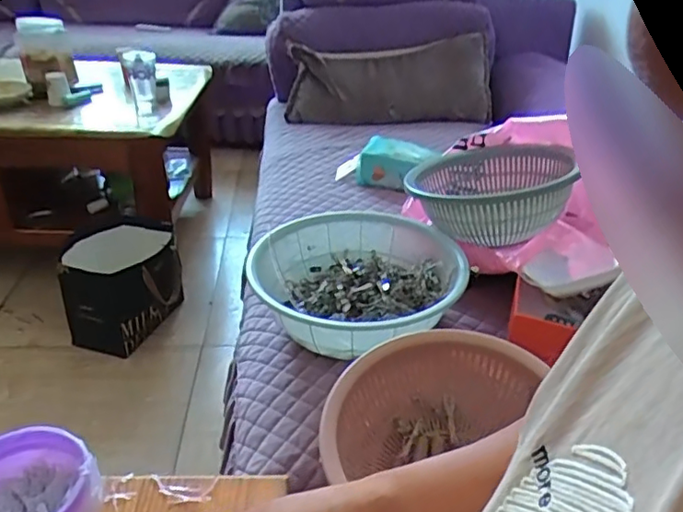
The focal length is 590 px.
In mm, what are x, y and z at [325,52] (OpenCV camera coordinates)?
(-44, -552, 1594)

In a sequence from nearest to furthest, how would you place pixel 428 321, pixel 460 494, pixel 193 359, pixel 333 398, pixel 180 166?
1. pixel 460 494
2. pixel 333 398
3. pixel 428 321
4. pixel 193 359
5. pixel 180 166

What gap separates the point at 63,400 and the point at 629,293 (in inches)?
53.35

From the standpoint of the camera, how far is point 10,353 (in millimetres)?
1467

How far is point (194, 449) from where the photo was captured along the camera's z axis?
4.156 feet

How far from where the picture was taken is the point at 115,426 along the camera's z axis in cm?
126.7

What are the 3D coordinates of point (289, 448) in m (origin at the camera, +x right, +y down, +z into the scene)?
(-0.066, 0.244, 0.748)

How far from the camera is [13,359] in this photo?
1.445 meters

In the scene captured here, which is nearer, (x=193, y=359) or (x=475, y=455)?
(x=475, y=455)

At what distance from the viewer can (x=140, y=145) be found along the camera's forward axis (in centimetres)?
152.1

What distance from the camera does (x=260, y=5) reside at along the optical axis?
78.90 inches

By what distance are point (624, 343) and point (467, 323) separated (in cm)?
67.2

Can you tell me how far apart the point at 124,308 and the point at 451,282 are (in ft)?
3.049

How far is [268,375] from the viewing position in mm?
853

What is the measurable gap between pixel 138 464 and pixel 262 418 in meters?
0.586

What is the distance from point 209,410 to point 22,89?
108.3 centimetres

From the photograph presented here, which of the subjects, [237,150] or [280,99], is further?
[237,150]

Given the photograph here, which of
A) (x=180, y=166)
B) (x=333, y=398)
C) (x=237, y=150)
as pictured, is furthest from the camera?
(x=237, y=150)

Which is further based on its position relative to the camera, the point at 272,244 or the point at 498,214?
the point at 272,244

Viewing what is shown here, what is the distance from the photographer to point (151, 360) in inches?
59.07

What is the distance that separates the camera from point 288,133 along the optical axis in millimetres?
1584

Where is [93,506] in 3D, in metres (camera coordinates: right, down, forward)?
(-0.212, 0.213, 0.503)

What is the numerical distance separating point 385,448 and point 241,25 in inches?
77.72
